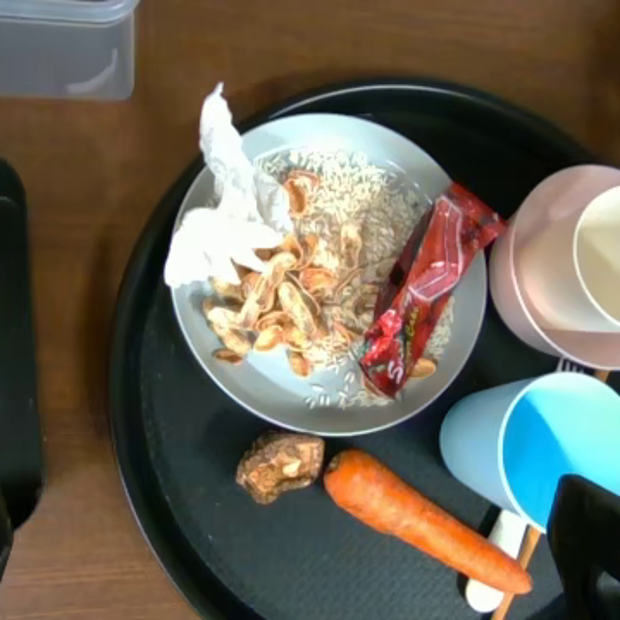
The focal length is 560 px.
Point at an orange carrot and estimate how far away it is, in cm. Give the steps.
Position in the image: (372, 493)
Edge pixels: (329, 463), (516, 593)
Apparent size = √((516 − 329)² + (593 − 463)²) = 228 px
Actual size ≈ 12.9 cm
Distance from the camera = focal length × actual size ÷ apparent size = 560 × 12.9 ÷ 228 = 31.7 cm
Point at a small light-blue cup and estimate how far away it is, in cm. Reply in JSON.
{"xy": [541, 429], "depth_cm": 31.2}
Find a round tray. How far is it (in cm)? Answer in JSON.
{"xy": [279, 560], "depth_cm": 31.1}
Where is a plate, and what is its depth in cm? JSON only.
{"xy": [260, 384], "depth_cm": 31.7}
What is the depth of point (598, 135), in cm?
39.5
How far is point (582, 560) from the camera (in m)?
0.09
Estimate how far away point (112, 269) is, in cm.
31.9
